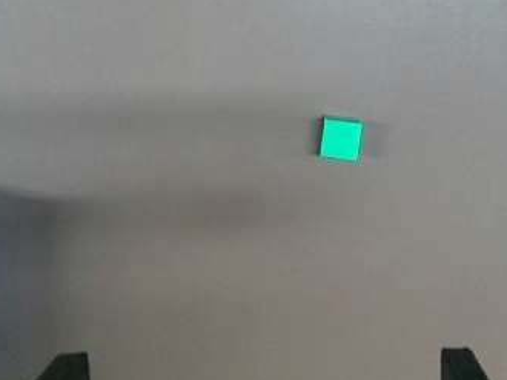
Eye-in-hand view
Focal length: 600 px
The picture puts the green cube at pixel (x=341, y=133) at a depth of 22.1 inches.
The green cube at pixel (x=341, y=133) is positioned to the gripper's right.
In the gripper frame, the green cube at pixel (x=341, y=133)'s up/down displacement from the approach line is 0.9 inches up.
